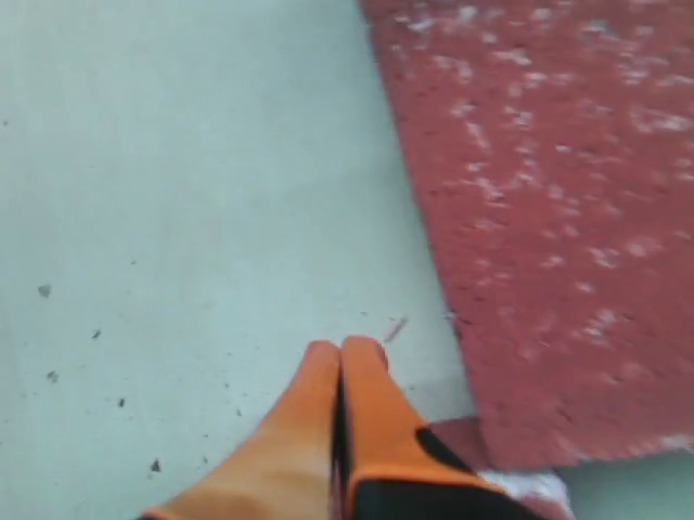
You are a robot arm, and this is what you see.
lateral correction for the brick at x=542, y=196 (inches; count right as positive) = +2
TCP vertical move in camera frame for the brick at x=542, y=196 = up
